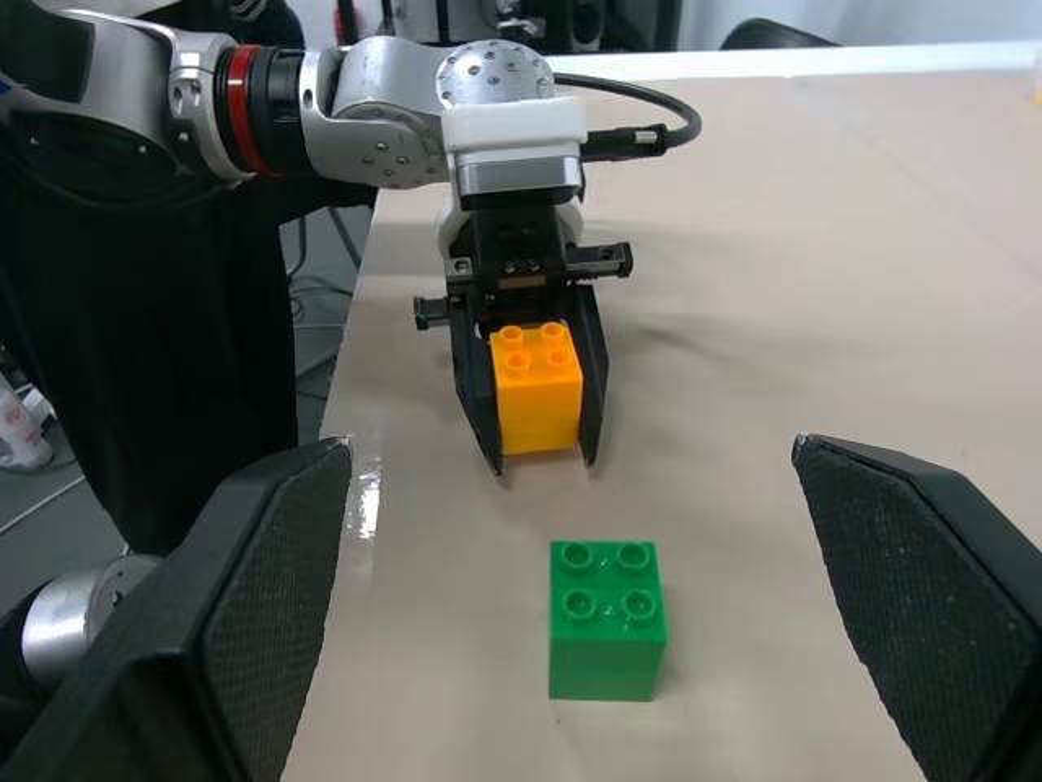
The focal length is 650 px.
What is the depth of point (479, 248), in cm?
24.7
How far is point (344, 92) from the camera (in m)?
0.273
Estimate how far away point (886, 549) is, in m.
0.078
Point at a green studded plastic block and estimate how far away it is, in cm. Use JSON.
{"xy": [609, 631], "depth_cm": 16.3}
